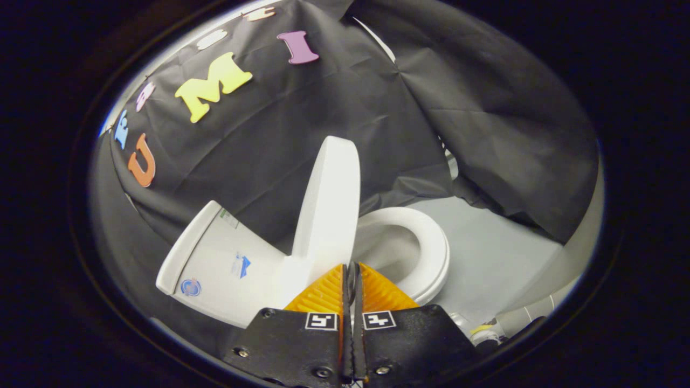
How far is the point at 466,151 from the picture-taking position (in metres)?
0.63

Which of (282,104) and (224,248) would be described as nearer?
(224,248)

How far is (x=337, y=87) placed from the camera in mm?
718

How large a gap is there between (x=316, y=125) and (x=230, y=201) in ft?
2.29

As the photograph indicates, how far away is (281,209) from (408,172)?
825 millimetres

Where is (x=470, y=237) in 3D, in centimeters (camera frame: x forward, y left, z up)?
(63.7, -55.9, -21.5)

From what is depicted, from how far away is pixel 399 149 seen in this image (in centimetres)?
92.3

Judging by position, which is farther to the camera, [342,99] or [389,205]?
[389,205]

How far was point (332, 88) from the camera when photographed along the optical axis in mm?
718

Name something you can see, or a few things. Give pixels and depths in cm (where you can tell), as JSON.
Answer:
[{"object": "black cloth wall", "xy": [323, 102], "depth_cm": 76.0}, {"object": "seat", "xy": [428, 248], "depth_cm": 32.7}, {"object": "toilet lid", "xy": [329, 205]}, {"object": "pale floor", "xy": [501, 258]}, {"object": "cistern", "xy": [215, 264], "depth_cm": 28.2}]

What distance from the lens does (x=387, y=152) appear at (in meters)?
0.94

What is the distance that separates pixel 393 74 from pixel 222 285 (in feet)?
3.66

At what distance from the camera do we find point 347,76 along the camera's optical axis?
26.74 inches

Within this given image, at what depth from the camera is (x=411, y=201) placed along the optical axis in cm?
110.0

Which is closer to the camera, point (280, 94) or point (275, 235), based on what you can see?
point (280, 94)

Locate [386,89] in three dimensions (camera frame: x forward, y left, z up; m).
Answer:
(0.703, -0.184, 0.622)

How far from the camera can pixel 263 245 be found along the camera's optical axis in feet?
1.62

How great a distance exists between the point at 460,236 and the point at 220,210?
958mm
